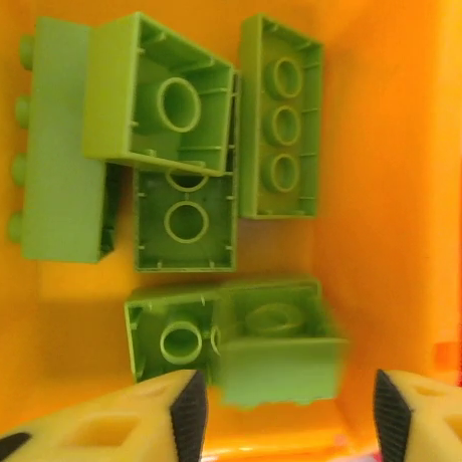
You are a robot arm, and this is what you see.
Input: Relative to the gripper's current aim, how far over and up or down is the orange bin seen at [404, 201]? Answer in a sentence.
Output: In the wrist camera view, aligning the jaws with the orange bin seen at [404, 201] takes a move of 2.8 cm to the right and 3.9 cm up.
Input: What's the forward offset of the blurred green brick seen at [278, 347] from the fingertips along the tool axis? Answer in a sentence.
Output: For the fingertips to be even with the blurred green brick seen at [278, 347], the arm must advance 1.9 cm.
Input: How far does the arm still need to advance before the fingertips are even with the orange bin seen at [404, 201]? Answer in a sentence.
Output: The fingertips would come level with the orange bin seen at [404, 201] after a forward move of 2.4 cm.
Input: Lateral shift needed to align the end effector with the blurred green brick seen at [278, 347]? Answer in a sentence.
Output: The lateral shift required before the jaws line up with the blurred green brick seen at [278, 347] is 0.3 cm to the left.
